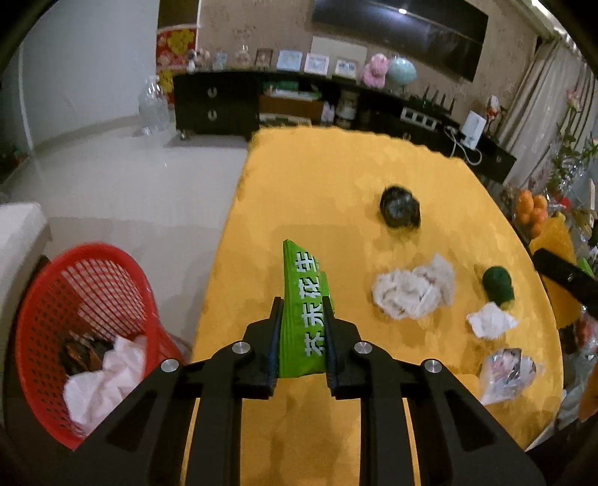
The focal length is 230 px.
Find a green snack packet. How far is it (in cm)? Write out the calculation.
Location: (305, 299)
Endpoints: (283, 308), (324, 310)
Apparent size = √((324 - 283)² + (310 - 308)²) = 41 px
Actual size ≈ 1.7 cm
Depth = focal length · actual size / apparent size = 230 · 1.7 / 41 = 9.5 cm
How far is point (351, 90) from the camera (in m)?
1.007
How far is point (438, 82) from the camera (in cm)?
114.8
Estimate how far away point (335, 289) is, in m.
0.203
